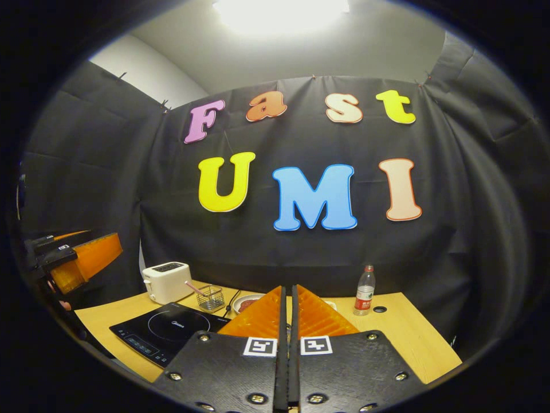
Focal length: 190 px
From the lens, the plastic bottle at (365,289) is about 506 mm away.
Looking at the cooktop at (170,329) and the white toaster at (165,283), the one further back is the white toaster.
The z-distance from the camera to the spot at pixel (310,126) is 851 mm.
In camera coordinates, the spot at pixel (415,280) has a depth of 574 mm.
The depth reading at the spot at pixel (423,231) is 589 mm.
